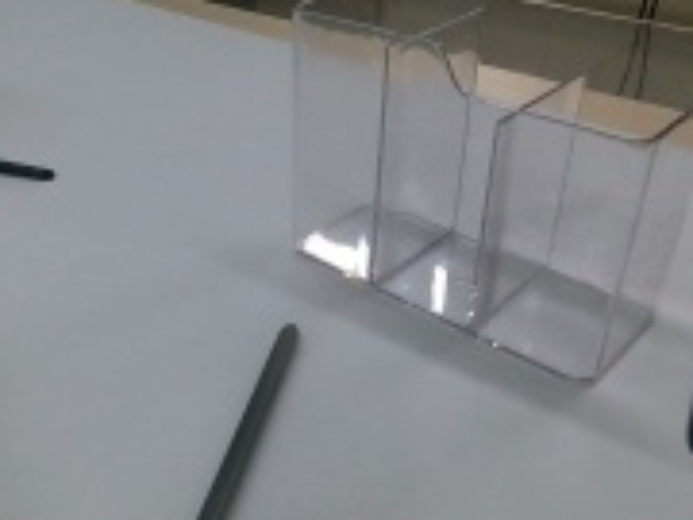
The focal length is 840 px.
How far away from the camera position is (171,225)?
35.8 cm

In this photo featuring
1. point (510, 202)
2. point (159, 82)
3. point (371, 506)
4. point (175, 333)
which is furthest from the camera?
point (159, 82)

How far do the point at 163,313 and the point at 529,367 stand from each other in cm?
12.7

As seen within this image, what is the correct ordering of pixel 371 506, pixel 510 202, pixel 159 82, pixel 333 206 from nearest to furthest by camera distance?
pixel 371 506, pixel 510 202, pixel 333 206, pixel 159 82

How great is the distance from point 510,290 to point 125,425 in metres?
0.130

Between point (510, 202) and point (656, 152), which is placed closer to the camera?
point (656, 152)

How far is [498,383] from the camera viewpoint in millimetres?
282

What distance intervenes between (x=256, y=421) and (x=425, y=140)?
0.344ft

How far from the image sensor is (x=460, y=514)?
0.766 ft

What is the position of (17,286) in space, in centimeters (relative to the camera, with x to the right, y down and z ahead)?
(-12.8, 1.1, 31.1)

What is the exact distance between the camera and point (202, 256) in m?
0.337

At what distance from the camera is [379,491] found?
0.238m

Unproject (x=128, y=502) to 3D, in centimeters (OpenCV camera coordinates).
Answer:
(-6.0, 6.7, 22.7)

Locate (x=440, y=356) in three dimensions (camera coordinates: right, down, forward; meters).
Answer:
(0.030, 0.032, 0.292)

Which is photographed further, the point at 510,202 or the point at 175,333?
the point at 175,333

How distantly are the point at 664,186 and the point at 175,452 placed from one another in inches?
6.33

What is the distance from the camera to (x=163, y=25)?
603 mm

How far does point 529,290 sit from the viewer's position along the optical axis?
0.278 meters

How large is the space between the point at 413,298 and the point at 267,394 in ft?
0.244

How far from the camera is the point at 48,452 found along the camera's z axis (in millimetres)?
239

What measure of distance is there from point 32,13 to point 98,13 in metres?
0.053

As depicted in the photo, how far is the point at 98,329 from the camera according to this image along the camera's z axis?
11.47 inches

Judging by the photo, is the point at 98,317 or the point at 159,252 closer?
the point at 98,317
